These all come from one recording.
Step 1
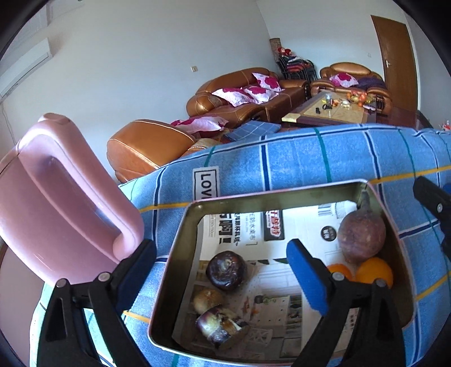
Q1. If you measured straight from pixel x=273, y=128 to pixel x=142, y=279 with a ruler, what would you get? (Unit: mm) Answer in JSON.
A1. {"answer_mm": 1267}

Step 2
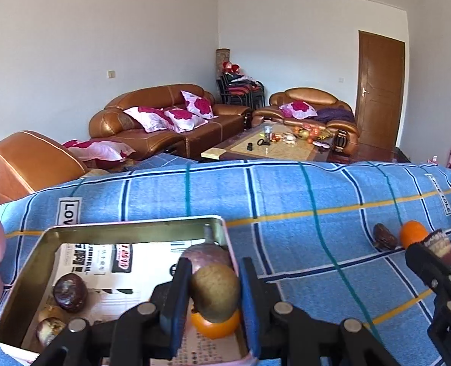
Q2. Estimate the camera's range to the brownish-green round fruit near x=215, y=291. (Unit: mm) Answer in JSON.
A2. {"answer_mm": 96}

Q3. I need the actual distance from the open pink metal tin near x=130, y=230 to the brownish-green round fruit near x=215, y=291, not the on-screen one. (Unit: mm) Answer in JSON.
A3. {"answer_mm": 159}

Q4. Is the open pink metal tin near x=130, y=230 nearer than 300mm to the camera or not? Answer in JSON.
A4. {"answer": true}

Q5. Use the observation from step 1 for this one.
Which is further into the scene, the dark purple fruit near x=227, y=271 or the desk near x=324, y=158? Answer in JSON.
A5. {"answer": "desk"}

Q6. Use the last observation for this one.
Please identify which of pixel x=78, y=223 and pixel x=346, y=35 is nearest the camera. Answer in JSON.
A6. {"answer": "pixel x=78, y=223"}

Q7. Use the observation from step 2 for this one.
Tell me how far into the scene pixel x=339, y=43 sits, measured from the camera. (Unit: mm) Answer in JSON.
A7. {"answer_mm": 3127}

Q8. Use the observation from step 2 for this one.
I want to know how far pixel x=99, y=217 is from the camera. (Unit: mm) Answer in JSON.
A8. {"answer_mm": 246}

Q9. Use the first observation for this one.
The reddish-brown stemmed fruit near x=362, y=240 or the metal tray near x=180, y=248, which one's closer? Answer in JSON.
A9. {"answer": "reddish-brown stemmed fruit"}

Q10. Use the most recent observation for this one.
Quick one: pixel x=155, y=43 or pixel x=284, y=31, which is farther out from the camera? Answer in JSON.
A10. {"answer": "pixel x=284, y=31"}

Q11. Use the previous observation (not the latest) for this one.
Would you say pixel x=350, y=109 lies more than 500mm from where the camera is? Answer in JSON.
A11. {"answer": true}

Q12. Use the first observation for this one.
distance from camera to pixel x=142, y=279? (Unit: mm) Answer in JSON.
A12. {"answer_mm": 81}

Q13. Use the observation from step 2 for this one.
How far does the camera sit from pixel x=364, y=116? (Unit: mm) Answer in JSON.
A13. {"answer_mm": 3464}

